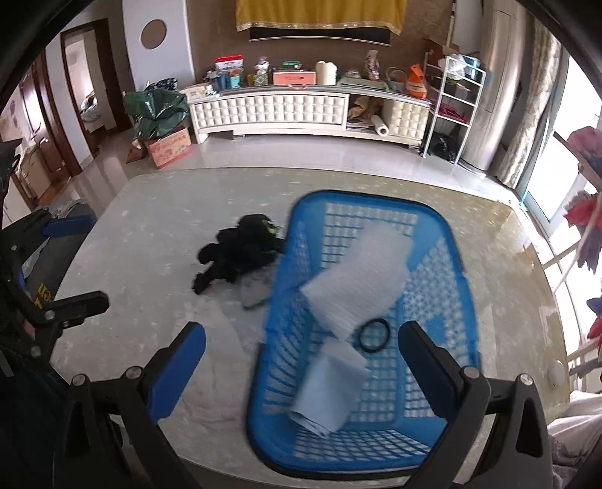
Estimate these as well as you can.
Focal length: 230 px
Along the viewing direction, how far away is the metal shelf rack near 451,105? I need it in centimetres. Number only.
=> 118.3
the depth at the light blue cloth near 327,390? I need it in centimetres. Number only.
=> 20.5
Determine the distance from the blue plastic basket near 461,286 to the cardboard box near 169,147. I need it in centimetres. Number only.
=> 177.6
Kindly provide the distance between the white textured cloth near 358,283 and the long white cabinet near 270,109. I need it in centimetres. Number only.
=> 153.7
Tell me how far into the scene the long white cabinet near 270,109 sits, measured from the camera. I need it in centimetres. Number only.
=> 134.1
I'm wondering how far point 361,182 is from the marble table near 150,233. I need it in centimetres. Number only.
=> 46.4
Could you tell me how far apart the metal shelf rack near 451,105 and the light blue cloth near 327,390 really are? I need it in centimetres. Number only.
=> 193.0
